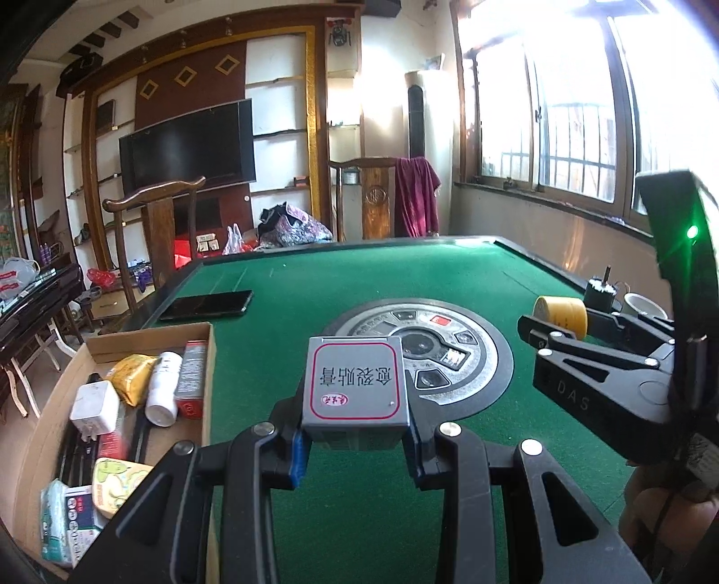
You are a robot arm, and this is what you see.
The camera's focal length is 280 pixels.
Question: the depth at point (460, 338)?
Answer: 31.7 cm.

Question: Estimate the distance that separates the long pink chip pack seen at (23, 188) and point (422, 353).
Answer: This photo doesn't show any long pink chip pack.

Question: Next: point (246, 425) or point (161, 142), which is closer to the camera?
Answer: Point (246, 425).

